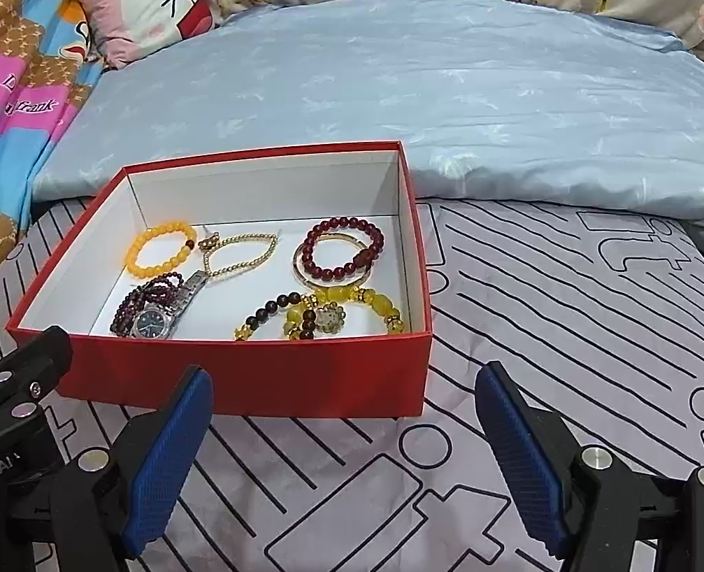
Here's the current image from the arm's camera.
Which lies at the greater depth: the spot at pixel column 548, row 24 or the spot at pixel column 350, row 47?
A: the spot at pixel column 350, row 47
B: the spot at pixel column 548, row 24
B: the spot at pixel column 548, row 24
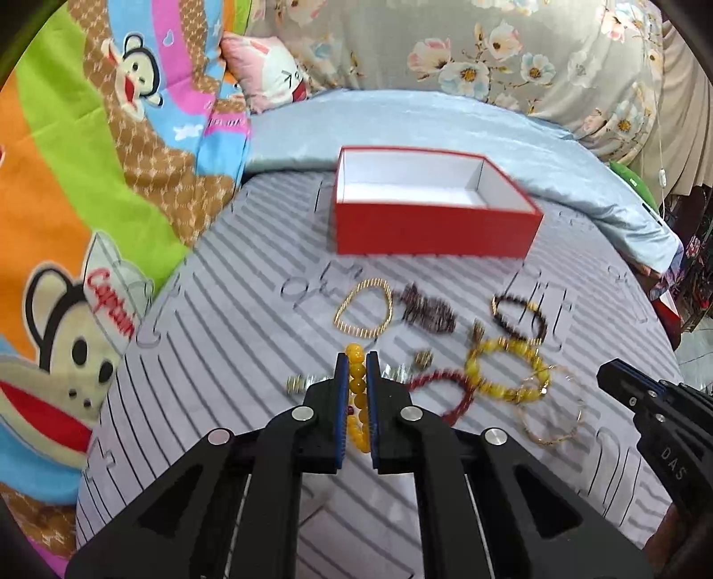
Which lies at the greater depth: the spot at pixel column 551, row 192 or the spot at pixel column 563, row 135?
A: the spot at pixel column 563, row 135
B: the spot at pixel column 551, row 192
A: the spot at pixel column 563, row 135
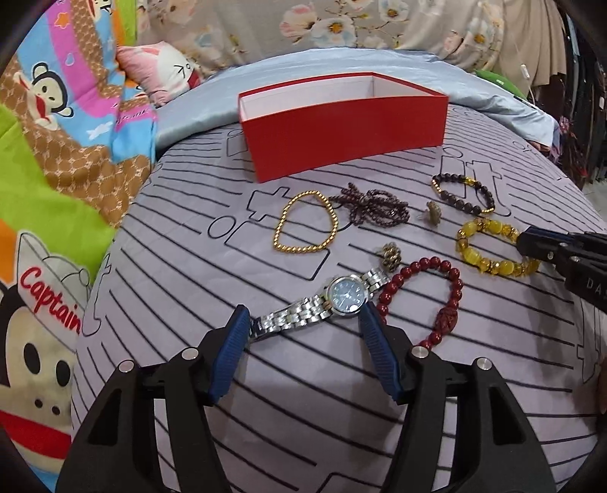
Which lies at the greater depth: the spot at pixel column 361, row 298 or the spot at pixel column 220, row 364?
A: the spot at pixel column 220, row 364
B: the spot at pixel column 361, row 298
B: the spot at pixel column 361, row 298
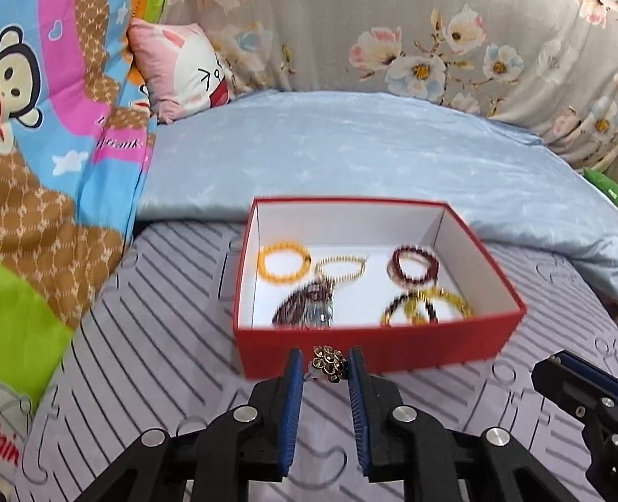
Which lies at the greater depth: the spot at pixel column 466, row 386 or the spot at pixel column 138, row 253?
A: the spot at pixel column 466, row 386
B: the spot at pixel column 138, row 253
B: the spot at pixel column 138, row 253
